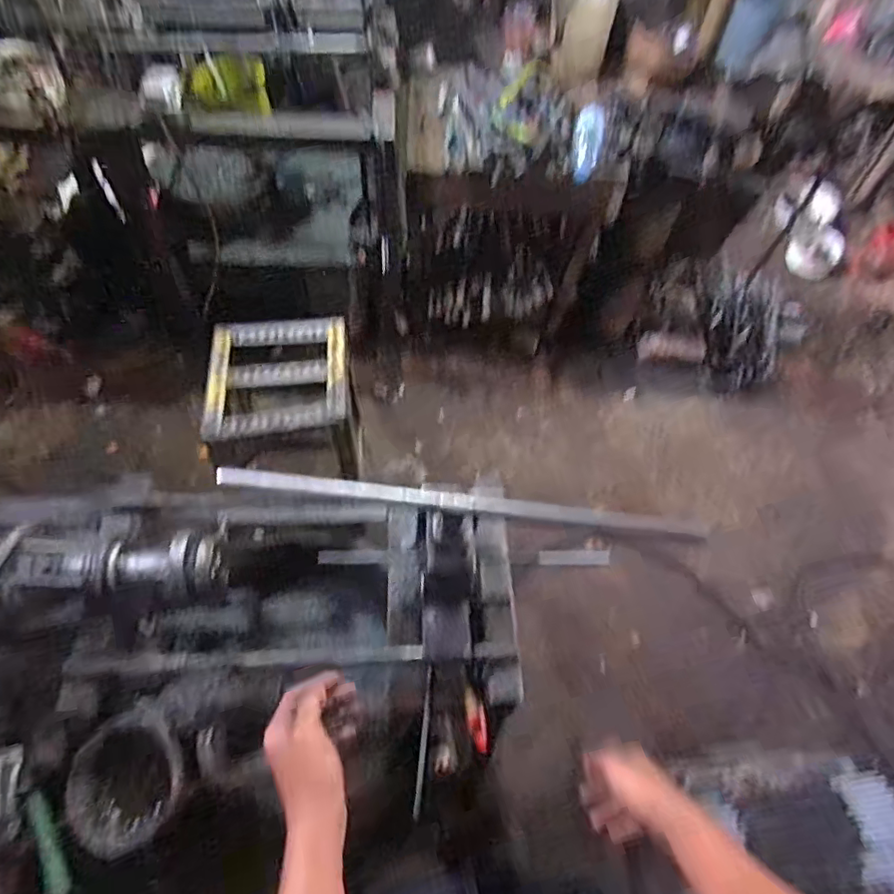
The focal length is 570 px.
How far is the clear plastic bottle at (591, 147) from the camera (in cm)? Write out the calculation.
Edges: (592, 102), (583, 182)
Physical size ≈ 17.9 cm
Apparent size = √((592 − 583)² + (182 − 102)²) = 81 px
Depth = focal length × physical size ÷ apparent size = 570 × 17.9 ÷ 81 = 126.0 cm
